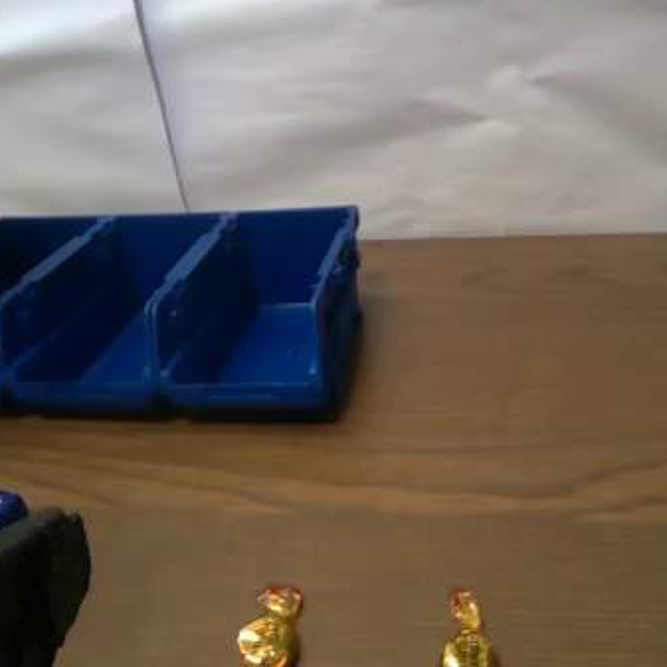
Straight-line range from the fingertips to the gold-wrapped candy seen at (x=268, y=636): 200mm.
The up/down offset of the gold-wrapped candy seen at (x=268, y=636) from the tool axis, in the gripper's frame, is 166mm down.
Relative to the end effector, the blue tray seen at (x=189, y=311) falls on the left.
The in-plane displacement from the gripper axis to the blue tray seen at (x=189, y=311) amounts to 134mm left and 115mm down.
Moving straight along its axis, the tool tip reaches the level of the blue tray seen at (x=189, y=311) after 282mm.
